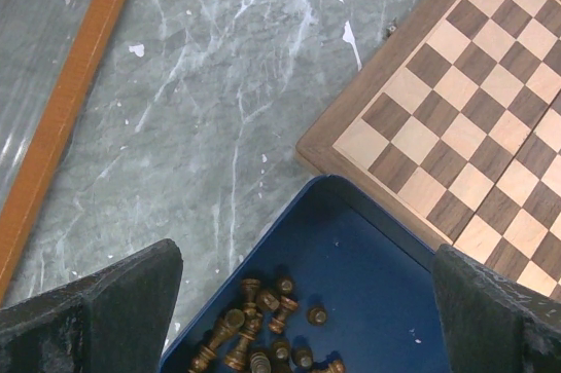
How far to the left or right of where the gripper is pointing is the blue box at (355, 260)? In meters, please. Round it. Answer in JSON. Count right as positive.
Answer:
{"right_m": 0.03}
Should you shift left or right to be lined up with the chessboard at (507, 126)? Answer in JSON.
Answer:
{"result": "right"}
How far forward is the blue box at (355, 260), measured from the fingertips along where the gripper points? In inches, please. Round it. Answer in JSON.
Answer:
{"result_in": 4}
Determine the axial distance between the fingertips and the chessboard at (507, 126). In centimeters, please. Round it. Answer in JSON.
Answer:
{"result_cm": 20}
